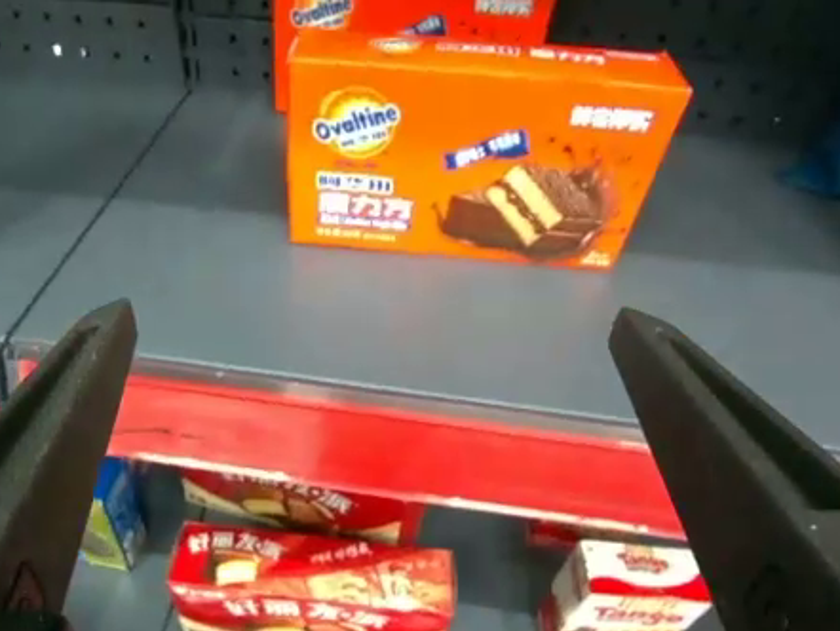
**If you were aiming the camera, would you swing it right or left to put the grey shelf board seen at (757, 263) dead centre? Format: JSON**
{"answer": "right"}

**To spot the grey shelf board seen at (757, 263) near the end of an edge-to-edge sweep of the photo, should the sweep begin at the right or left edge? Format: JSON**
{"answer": "left"}

